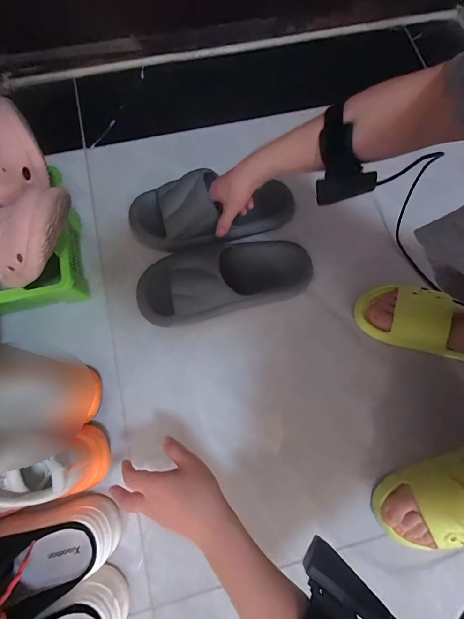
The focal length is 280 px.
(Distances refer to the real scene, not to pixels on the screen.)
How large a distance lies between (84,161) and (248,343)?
491mm

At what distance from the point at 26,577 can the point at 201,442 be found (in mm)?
267

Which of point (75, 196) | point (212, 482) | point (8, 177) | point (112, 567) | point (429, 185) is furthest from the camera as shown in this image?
point (429, 185)

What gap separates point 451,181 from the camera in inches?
22.99

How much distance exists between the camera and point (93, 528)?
1.217 ft

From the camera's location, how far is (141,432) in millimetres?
452

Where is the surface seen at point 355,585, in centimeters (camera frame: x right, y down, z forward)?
(10.7, 23.9, 23.9)

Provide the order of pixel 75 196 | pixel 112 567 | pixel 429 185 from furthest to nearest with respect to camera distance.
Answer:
pixel 429 185 > pixel 75 196 > pixel 112 567

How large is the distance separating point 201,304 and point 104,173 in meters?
0.35

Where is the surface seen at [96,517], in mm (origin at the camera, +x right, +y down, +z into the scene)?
(-188, 287, 382)

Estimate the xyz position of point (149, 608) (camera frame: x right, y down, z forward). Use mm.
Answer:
(-116, 422, 391)

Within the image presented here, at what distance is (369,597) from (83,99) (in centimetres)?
94.3

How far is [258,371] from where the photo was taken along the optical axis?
501 mm

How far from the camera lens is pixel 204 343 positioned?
0.50 meters

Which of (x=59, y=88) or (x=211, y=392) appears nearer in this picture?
(x=211, y=392)

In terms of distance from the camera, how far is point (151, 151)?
0.56 m

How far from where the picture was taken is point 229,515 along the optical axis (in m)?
0.27

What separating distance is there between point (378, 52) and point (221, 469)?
3.578 feet

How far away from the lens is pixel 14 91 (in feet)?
1.96

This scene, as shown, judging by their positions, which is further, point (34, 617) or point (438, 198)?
point (438, 198)

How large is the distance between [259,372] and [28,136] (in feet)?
1.51

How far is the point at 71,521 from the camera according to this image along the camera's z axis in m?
0.37

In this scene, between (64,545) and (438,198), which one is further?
(438,198)
